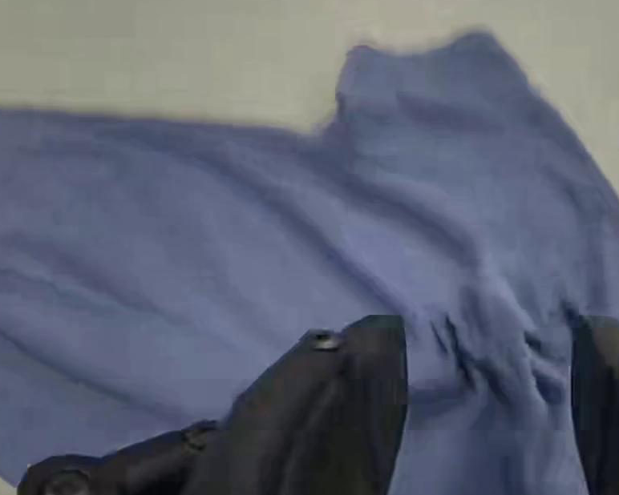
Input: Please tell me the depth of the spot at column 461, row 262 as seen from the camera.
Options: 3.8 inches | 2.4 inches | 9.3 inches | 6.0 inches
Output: 9.3 inches
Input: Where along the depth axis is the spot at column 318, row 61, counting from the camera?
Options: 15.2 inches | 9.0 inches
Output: 15.2 inches
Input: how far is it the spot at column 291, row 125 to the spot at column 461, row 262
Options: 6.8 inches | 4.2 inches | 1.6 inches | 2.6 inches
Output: 6.8 inches
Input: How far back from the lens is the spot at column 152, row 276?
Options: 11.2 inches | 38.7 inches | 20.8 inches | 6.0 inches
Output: 11.2 inches
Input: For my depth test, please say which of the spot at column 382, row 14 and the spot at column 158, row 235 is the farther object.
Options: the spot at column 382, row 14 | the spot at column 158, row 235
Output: the spot at column 382, row 14
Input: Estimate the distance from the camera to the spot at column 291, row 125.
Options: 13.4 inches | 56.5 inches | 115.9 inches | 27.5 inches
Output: 13.4 inches
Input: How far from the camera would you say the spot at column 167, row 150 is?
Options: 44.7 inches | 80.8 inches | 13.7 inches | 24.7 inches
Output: 13.7 inches
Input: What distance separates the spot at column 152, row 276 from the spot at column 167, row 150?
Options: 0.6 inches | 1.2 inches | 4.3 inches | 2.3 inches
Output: 4.3 inches
